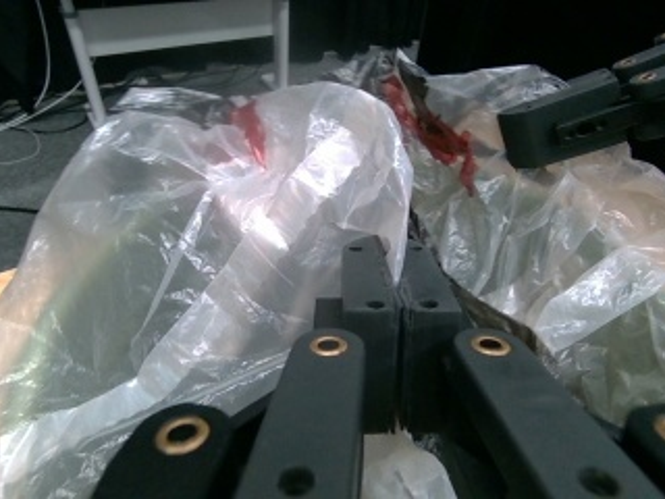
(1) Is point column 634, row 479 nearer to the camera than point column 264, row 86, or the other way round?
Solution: point column 634, row 479
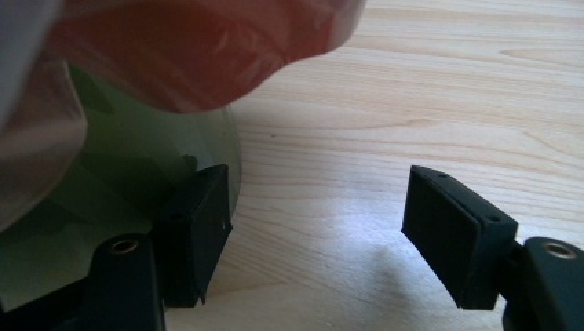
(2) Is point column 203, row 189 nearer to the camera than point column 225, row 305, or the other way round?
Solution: point column 203, row 189
